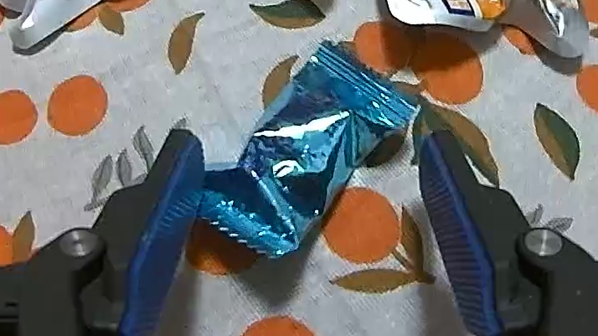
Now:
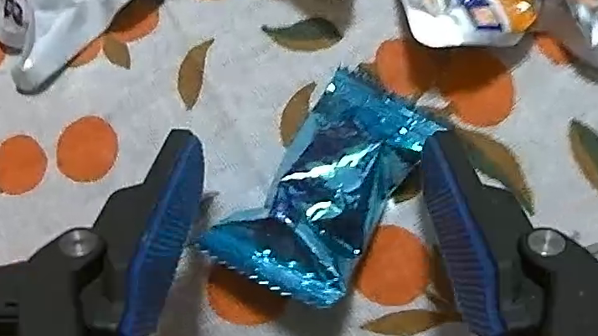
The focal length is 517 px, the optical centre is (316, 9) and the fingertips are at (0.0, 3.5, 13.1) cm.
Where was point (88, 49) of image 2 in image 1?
[84, 15]
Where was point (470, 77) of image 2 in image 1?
[442, 59]
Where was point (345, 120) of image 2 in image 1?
[321, 89]
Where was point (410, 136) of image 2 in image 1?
[383, 110]
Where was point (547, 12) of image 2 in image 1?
[517, 4]
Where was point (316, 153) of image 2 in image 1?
[288, 115]
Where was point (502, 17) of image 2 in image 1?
[473, 4]
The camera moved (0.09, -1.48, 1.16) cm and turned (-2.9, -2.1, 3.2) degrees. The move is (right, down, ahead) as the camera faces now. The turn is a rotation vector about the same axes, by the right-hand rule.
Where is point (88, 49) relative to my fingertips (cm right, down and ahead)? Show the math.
In image 1: (84, 15)
Lens distortion: noticeable, but triangulation still works here
With the camera's turn undone = (84, 15) rotated by (2.9, 2.1, -3.2) degrees = (106, 1)
Parallax in y = 1 - 49 = -48 px
Pixels from centre = 1 - 9 = -8 px
Depth = (focal length × move down - pixels from centre × move ahead) / parallax = (517 × (-1.48) - (-8) × 1.16) / (-48) = (-765.16 - (-9.28)) / (-48) = -755.88 / (-48) = 15.7 cm
Right of the camera ≈ -7.5 cm
Down from the camera ≈ 1.3 cm
From the fingertips = (right, down, depth) - fingertips = (-7.5, 1.3, 15.7) - (0.0, 3.5, 13.1) = (-7.5, -2.2, 2.6) cm
If I closed now, would that point be between the fingertips? no
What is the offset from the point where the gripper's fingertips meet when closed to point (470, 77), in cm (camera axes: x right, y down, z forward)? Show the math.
In image 1: (442, 59)
Lens distortion: small
With the camera's turn undone = (442, 59) rotated by (2.9, 2.1, -3.2) degrees = (464, 25)
Parallax in y = 25 - 77 = -52 px
Pixels from centre = 25 - 9 = 16 px
Depth = (focal length × move down - pixels from centre × move ahead) / parallax = (517 × (-1.48) - 16 × 1.16) / (-52) = (-765.16 - 18.56) / (-52) = -783.72 / (-52) = 15.1 cm
Right of the camera ≈ 4.7 cm
Down from the camera ≈ 2.1 cm
From the fingertips = (right, down, depth) - fingertips = (4.7, 2.1, 15.1) - (0.0, 3.5, 13.1) = (4.7, -1.4, 2.0) cm
If I closed now, would that point be between the fingertips? no
